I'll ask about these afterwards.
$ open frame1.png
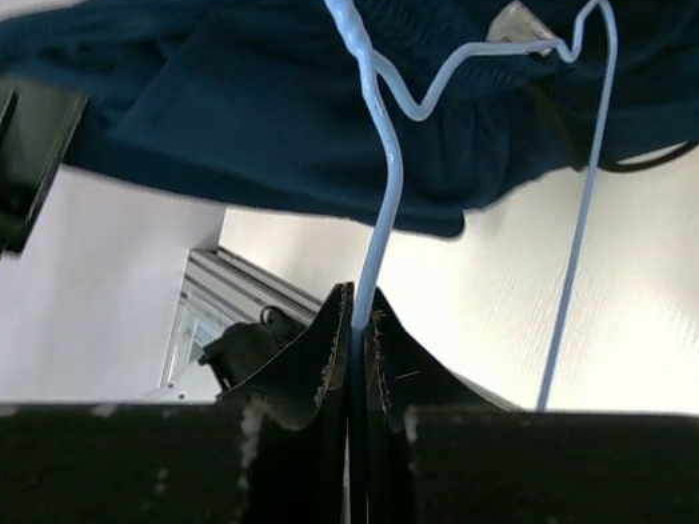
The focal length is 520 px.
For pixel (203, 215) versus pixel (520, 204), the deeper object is pixel (203, 215).
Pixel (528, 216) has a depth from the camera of 49.2 cm.
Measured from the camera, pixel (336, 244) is 64.4 cm away.
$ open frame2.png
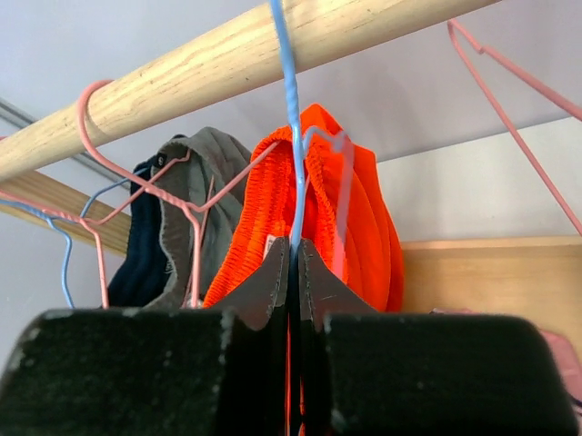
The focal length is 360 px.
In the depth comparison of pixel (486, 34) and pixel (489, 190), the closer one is pixel (486, 34).
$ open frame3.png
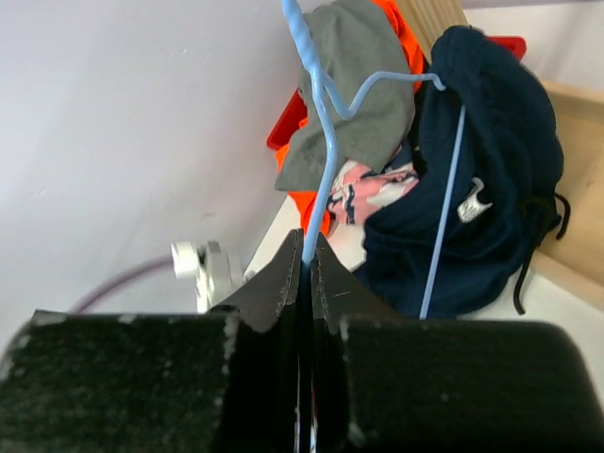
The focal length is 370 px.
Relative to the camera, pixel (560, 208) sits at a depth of 48.4 cm.
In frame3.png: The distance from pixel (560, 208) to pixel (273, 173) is 55.5 cm.
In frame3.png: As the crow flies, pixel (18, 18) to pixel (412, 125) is 59.6 cm.
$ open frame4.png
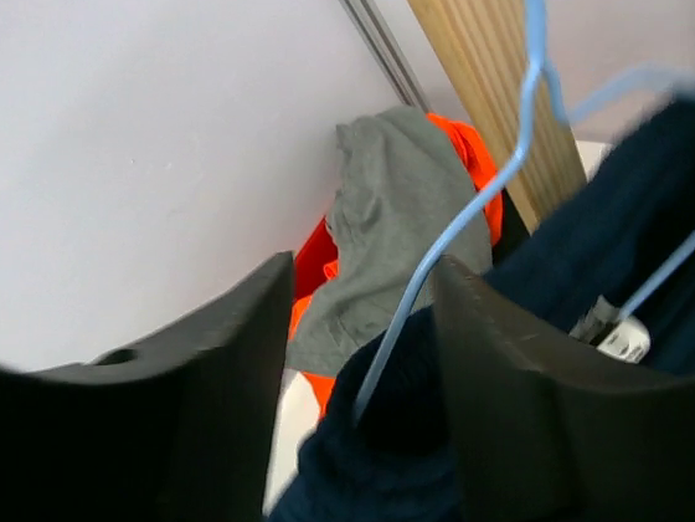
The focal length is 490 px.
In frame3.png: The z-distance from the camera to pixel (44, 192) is 56.8 cm.
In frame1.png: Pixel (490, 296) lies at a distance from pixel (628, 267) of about 12.9 cm.
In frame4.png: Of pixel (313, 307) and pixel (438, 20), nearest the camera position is pixel (438, 20).
